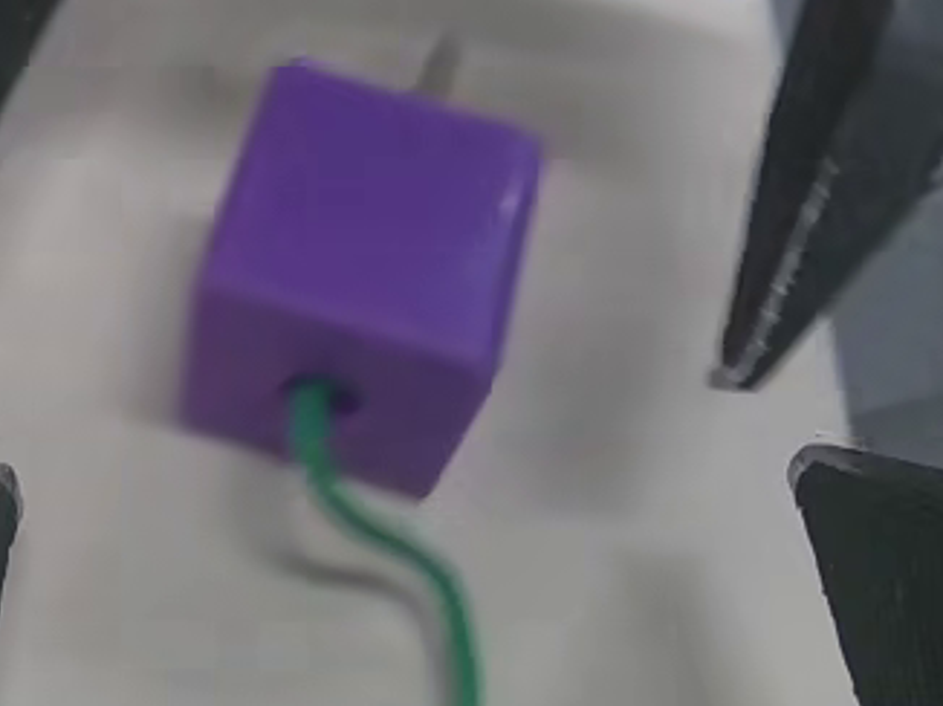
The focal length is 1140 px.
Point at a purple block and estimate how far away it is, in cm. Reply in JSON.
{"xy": [371, 273], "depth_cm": 10.3}
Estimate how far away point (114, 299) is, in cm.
12.8
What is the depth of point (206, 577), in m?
0.114
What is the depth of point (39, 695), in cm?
10.5
